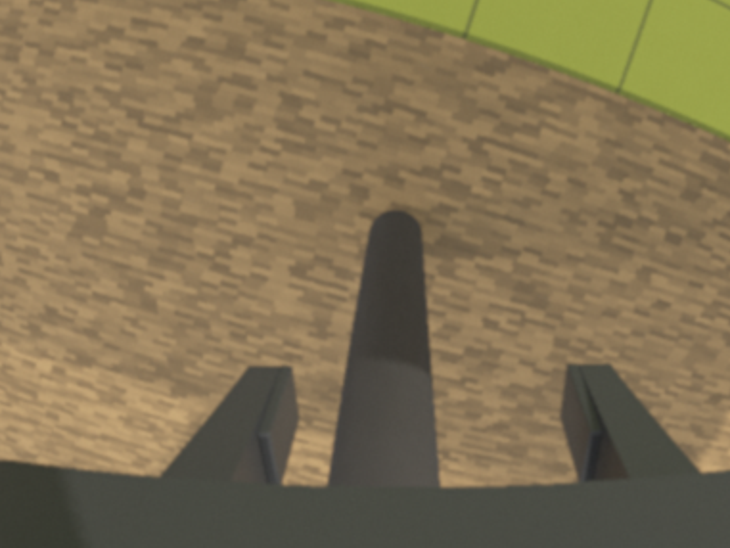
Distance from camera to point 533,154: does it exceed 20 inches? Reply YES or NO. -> YES
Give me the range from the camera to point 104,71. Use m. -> 0.969 metres
